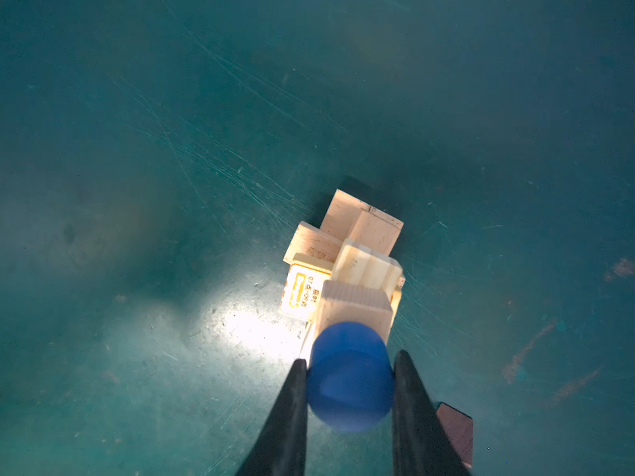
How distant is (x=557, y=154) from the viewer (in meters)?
0.171

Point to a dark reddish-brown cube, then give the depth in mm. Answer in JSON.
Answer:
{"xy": [457, 428], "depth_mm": 206}

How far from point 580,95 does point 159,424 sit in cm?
38.5

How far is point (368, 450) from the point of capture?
223 mm

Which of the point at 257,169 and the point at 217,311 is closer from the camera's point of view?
the point at 257,169

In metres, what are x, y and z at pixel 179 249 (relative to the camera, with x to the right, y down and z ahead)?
(-0.100, 0.007, 0.203)

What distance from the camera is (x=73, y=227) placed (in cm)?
20.6

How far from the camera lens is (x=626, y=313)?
0.187 meters

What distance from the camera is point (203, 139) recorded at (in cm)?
18.7

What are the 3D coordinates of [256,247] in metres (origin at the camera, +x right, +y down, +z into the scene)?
(-0.043, 0.005, 0.199)

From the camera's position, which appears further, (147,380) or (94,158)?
(147,380)

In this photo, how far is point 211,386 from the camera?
0.729 ft

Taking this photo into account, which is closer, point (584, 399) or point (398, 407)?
point (398, 407)

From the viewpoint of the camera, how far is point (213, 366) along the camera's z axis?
21.9cm

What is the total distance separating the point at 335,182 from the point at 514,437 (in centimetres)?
23.6

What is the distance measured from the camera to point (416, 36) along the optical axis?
164 mm

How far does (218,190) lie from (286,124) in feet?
0.214

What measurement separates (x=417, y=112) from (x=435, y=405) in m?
0.208

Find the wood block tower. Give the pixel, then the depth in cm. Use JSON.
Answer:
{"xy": [358, 255], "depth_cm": 12.1}
